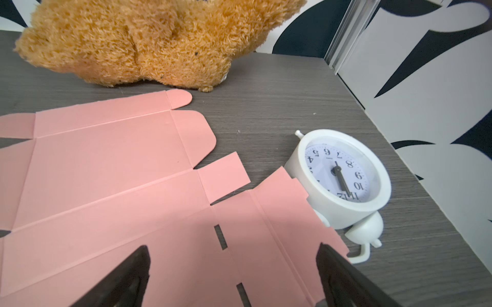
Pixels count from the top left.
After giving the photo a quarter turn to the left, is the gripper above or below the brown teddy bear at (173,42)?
Above

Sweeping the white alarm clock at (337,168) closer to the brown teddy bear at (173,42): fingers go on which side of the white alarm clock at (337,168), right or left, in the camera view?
Right

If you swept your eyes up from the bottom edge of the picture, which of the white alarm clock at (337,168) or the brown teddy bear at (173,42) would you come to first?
The white alarm clock

